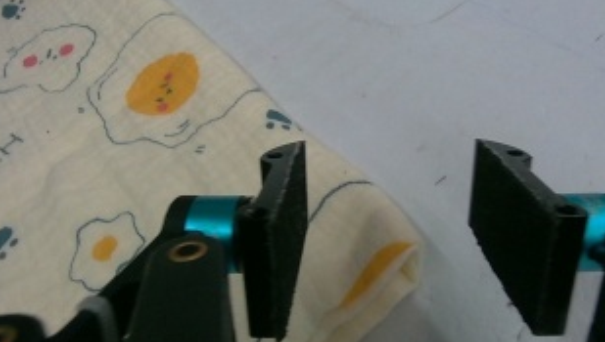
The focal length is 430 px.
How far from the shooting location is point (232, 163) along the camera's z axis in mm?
167

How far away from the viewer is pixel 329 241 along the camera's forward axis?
5.30 inches

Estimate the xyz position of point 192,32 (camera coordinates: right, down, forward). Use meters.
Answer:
(-0.052, -0.067, 0.208)

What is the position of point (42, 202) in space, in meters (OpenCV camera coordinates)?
(-0.106, 0.013, 0.186)

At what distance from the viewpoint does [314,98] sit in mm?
175

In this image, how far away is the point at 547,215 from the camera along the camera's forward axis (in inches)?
2.65

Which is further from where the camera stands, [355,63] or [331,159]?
[355,63]

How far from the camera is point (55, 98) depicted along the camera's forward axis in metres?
0.222

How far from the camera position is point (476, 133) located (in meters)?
0.145

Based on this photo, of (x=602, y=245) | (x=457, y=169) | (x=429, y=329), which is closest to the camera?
(x=602, y=245)

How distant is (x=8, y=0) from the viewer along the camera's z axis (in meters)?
0.291

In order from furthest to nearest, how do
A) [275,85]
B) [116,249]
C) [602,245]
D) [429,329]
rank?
1. [275,85]
2. [116,249]
3. [429,329]
4. [602,245]

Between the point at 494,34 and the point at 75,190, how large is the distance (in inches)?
7.25

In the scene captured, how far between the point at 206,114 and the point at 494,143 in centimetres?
12.4

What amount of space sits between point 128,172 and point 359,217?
0.335 ft

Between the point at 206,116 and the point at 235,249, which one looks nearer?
the point at 235,249

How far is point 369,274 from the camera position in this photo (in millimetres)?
118

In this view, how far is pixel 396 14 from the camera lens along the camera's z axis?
0.619 ft

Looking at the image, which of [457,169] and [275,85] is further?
[275,85]

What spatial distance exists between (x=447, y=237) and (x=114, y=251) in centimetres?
11.8

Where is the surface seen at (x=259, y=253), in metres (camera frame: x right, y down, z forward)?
(-0.007, 0.014, 0.074)

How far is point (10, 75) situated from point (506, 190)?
0.859 ft
